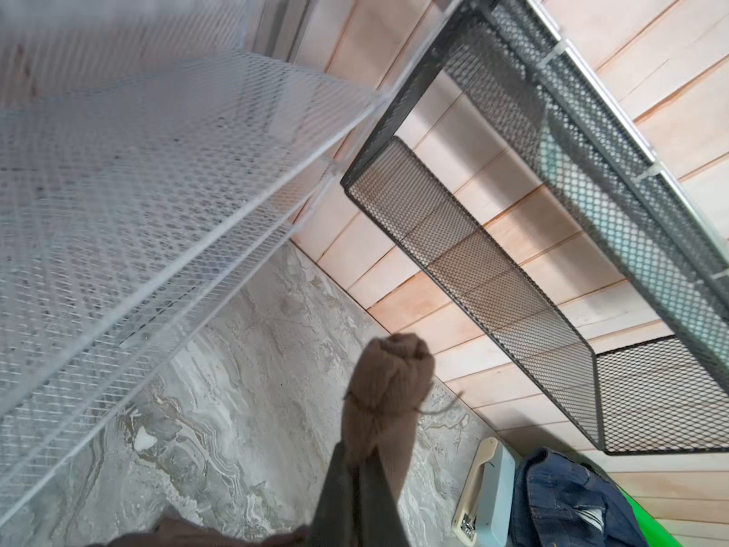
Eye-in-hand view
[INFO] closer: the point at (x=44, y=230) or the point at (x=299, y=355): the point at (x=44, y=230)
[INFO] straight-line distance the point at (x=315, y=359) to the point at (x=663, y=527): 713 mm
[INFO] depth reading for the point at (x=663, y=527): 571 mm
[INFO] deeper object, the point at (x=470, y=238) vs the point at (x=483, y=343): the point at (x=483, y=343)
